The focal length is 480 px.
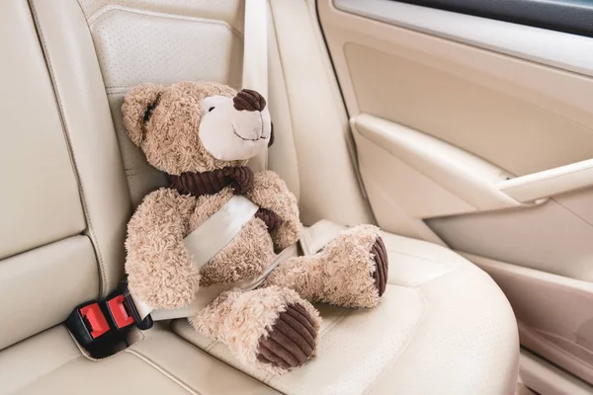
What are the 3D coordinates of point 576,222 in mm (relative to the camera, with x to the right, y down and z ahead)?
(638, 57, 1094)

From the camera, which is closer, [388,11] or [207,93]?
[207,93]

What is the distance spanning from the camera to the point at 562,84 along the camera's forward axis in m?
1.05

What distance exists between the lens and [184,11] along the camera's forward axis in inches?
43.8

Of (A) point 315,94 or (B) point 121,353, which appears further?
(A) point 315,94

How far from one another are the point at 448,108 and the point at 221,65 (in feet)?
1.96

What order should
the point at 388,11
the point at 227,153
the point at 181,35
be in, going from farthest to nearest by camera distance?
1. the point at 388,11
2. the point at 181,35
3. the point at 227,153

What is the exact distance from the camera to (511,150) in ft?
3.88

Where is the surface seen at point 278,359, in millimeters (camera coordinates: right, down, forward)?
(-29, 254, 750)

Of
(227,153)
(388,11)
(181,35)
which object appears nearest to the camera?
(227,153)

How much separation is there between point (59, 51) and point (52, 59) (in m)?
0.02

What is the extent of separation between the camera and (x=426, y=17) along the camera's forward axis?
1.25 meters

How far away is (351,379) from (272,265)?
35cm

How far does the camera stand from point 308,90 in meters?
1.37

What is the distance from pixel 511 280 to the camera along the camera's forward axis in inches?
48.3

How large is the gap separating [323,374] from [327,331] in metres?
0.12

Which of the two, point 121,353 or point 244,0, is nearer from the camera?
point 121,353

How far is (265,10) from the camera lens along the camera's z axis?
125 centimetres

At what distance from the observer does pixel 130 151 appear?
1.01 m

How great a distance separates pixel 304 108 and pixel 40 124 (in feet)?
2.34

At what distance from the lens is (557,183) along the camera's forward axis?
3.52 feet

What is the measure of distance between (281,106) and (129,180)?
1.61 ft

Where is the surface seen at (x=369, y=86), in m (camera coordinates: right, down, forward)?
(0.21, -0.33, 1.42)
